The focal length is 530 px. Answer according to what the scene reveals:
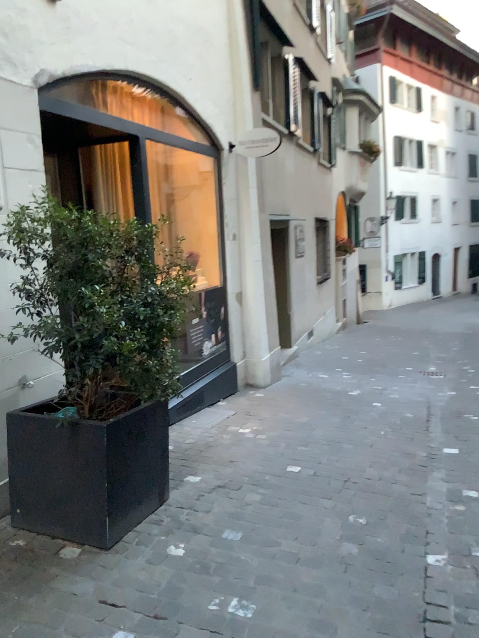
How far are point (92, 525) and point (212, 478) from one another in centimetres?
96

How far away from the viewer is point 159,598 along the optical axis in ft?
7.02

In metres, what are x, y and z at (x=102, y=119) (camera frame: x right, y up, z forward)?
(-0.91, 1.29, 3.54)

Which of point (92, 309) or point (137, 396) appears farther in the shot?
point (137, 396)

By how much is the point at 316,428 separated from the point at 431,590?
2.22 meters

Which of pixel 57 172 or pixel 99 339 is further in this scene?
pixel 57 172

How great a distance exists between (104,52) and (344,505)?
10.8 ft

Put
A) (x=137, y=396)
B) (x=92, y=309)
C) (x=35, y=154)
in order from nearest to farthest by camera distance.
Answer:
1. (x=92, y=309)
2. (x=137, y=396)
3. (x=35, y=154)

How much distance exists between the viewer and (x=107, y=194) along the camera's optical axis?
465cm

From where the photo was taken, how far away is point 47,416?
265 cm

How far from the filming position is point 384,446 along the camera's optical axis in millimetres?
4047

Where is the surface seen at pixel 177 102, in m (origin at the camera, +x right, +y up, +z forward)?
(-0.53, 1.81, 4.56)

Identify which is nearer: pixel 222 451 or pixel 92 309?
pixel 92 309

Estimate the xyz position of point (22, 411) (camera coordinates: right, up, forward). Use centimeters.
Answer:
(-118, -54, 290)

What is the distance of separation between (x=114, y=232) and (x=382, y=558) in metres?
2.02

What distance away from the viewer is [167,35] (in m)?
4.36

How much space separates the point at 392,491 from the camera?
322 cm

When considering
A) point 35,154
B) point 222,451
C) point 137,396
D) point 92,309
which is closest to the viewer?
point 92,309

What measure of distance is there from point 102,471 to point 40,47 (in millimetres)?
2372

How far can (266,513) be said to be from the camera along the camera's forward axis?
288cm

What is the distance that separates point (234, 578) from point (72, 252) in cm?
166

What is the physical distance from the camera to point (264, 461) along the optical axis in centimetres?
366

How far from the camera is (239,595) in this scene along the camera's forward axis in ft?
7.09
